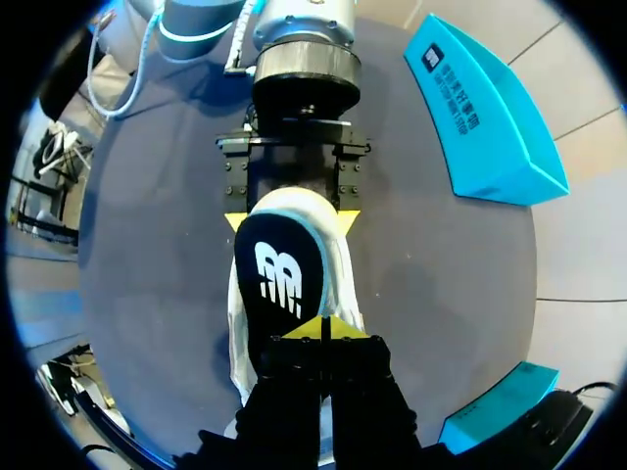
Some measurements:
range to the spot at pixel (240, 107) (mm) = 224
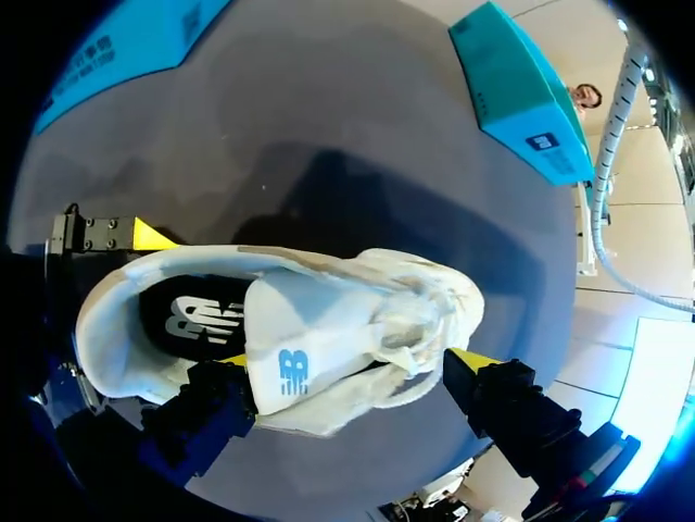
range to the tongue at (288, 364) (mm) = 82
